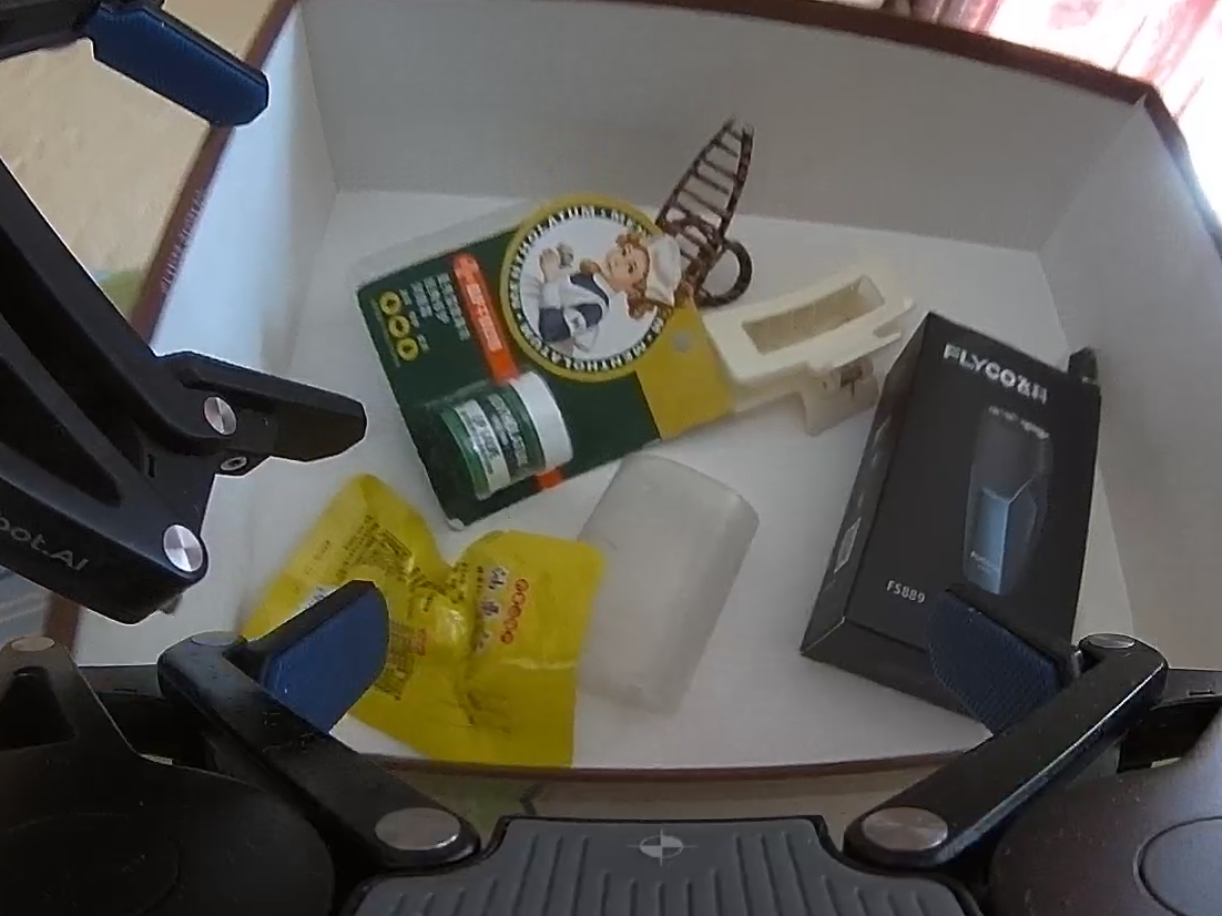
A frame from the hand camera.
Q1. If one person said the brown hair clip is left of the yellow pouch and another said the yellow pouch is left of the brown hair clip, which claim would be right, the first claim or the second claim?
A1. The second claim.

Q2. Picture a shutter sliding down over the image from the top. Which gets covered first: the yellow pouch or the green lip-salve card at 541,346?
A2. The green lip-salve card.

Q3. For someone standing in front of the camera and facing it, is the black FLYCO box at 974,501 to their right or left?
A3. Left.

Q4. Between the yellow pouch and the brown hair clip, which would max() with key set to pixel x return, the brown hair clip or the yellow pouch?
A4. The brown hair clip.

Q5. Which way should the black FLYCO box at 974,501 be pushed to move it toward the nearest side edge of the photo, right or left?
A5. Right.

